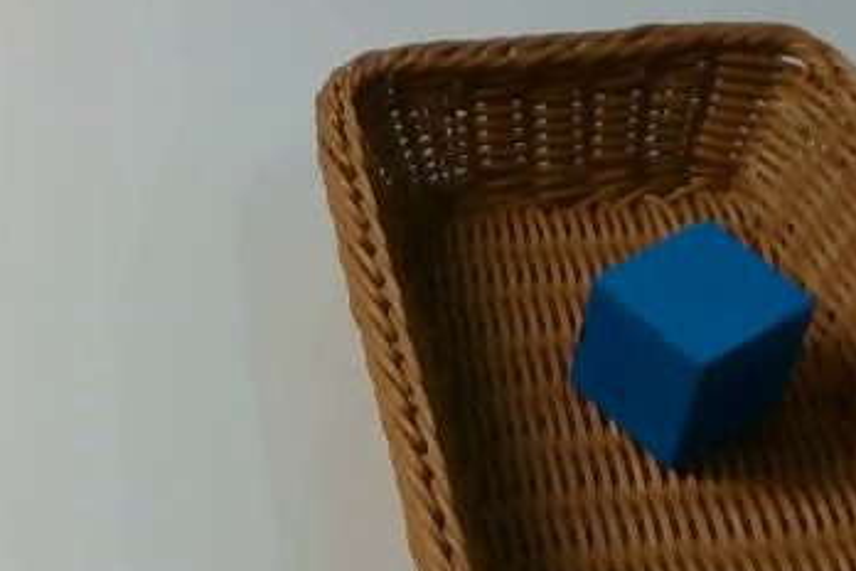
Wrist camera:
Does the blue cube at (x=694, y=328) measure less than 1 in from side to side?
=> No
